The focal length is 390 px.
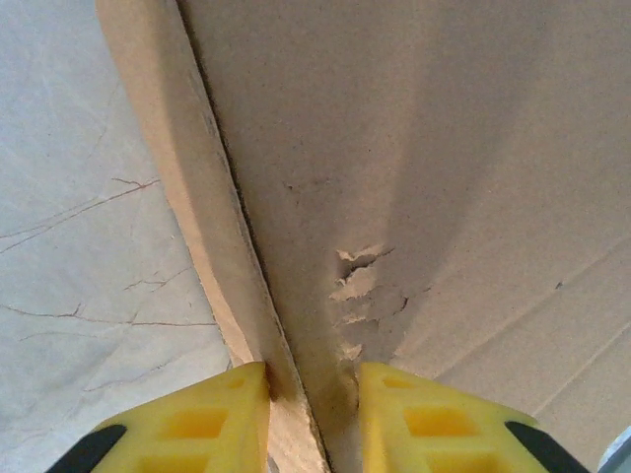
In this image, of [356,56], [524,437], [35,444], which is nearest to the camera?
[524,437]

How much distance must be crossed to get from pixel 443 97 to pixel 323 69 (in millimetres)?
35

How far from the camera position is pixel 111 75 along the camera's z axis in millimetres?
105

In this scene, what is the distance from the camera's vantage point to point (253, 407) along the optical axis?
0.236 feet

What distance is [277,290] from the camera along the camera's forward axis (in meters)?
0.080

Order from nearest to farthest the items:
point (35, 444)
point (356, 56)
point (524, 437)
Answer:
point (524, 437) < point (356, 56) < point (35, 444)

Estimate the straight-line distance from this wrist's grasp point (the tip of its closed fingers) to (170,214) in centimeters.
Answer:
6.4

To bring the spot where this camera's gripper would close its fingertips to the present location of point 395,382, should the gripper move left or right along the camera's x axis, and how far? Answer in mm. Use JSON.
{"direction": "right", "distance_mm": 17}

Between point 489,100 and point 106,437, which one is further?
point 489,100

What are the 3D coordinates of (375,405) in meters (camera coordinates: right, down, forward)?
(0.012, 0.031, 0.072)

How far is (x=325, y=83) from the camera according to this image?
0.079 m

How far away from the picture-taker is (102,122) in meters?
0.104

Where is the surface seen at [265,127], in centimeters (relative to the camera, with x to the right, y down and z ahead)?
(-0.8, -2.1, 7.3)

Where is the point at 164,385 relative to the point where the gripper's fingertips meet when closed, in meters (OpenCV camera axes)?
(-0.046, 0.010, 0.026)

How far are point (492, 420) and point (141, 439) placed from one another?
0.057m

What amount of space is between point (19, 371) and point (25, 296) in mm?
20

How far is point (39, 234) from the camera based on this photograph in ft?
0.326

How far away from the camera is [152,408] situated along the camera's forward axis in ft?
0.225

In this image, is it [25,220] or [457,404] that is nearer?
[457,404]

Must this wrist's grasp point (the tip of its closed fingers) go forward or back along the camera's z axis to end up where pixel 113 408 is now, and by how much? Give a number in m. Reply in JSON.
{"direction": "forward", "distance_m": 0.019}

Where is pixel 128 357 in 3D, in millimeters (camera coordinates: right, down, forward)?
(-53, 35, 113)

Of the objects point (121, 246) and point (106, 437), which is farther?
point (121, 246)

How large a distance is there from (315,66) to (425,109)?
0.032 m

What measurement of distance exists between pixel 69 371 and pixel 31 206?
46mm

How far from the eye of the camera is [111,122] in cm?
10.6

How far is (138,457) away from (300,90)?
69 mm

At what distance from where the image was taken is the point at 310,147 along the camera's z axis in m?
0.078
